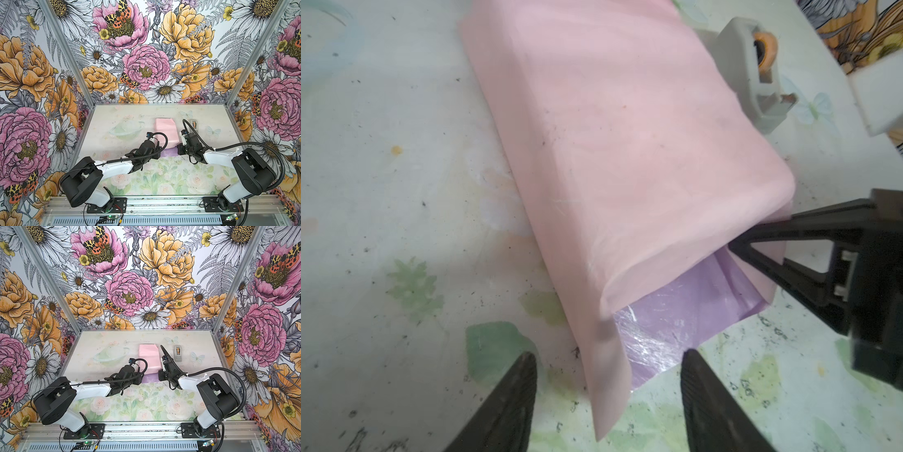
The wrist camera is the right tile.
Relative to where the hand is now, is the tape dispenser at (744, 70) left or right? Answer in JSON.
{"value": "right"}
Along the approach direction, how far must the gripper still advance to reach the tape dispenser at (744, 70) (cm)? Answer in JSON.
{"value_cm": 26.9}
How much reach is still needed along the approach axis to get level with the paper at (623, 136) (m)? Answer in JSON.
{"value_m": 0.079}
